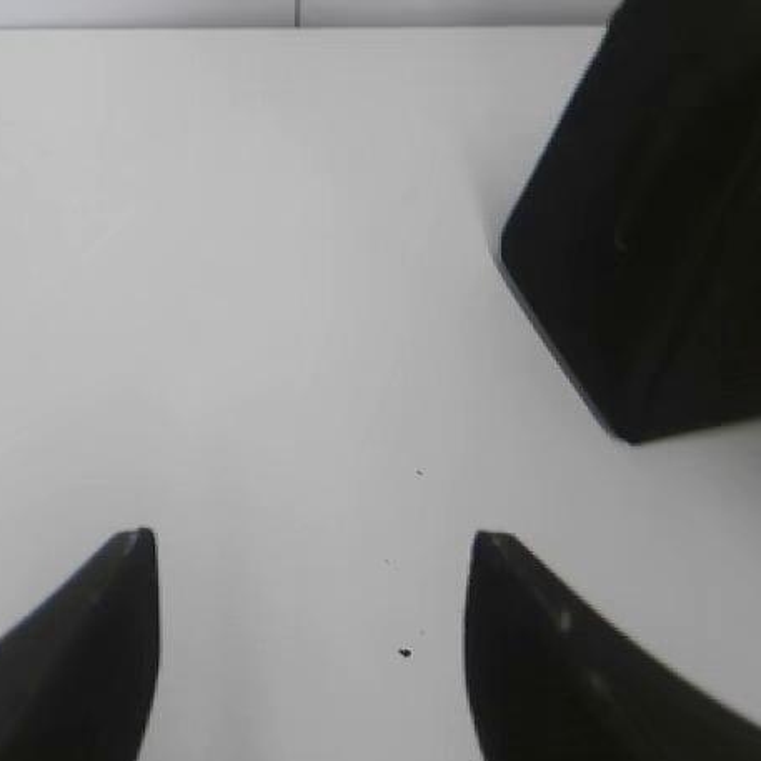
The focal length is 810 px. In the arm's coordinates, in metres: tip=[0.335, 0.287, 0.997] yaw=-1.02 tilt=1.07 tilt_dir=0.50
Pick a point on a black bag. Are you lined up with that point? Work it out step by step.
Black bag: at (671, 233)
Spot straight below the gripper: below the picture
Gap right in the picture ≈ 0.173 m
Gap up in the picture ≈ 0.235 m
Picture right, in the arm's axes = (cos(yaw), sin(yaw)) = (cos(-1.02), sin(-1.02)) = (0.523, -0.852)
Picture up, in the arm's axes = (-sin(yaw), cos(yaw)) = (0.852, 0.523)
Move = gap right · picture right + gap up · picture up = 0.173 · (0.523, -0.852) + 0.235 · (0.852, 0.523) = (0.291, -0.024) m
Goal = tip + move = (0.335, 0.287) + (0.291, -0.024) = (0.626, 0.263) m
Distance to move = √(0.291² + (-0.024)²) = 0.292 m
Lined up (within 0.02 m)? 0.292 ≥ 0.02, so no
